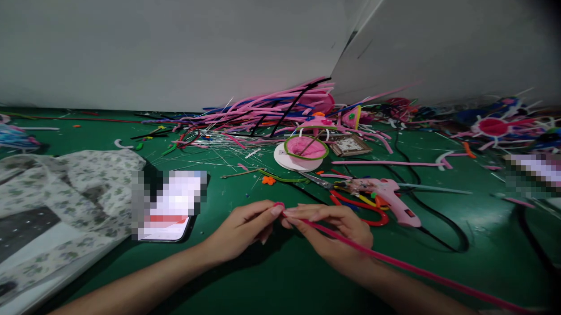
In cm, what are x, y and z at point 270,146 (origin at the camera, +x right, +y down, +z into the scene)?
(-2.9, -3.8, 38.0)

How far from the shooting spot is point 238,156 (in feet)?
1.12

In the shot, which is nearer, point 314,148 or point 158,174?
point 158,174

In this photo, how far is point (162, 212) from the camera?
0.26 meters

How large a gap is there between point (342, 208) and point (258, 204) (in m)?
0.10

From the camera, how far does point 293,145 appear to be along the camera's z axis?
348mm

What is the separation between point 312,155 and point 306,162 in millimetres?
27

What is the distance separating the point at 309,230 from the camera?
17.7 centimetres

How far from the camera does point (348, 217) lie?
0.16 m

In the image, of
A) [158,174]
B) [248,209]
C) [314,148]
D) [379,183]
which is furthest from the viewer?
[314,148]

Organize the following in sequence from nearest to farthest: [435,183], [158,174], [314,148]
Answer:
[158,174] < [314,148] < [435,183]

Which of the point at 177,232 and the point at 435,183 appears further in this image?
the point at 435,183

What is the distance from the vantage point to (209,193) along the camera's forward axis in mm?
263

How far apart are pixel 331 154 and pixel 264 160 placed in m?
0.19

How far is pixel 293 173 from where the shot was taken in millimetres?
328

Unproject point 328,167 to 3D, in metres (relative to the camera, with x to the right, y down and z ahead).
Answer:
(0.115, 0.032, 0.364)

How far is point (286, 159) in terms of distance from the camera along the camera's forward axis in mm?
344

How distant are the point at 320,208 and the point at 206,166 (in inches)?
10.20

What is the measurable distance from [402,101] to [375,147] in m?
0.35

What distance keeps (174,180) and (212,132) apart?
0.651 feet

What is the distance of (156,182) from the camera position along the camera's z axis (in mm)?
248

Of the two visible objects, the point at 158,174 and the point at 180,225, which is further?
the point at 158,174

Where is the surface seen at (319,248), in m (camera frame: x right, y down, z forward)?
(0.043, 0.138, 0.169)
